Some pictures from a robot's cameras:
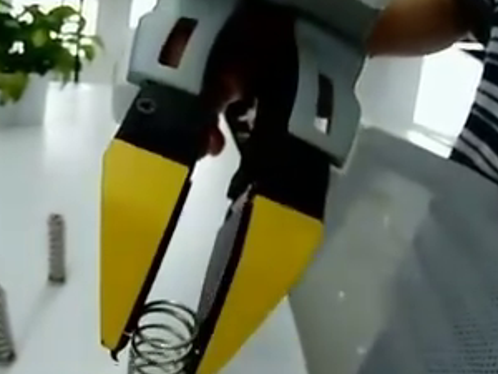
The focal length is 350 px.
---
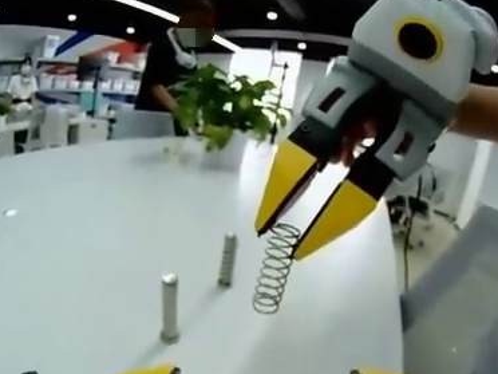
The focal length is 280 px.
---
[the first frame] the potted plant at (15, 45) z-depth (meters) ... 0.618
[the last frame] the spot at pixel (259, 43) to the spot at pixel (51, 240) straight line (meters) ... 5.413
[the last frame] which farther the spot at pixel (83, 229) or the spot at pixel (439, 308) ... spot at pixel (83, 229)
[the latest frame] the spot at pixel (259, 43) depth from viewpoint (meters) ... 4.915
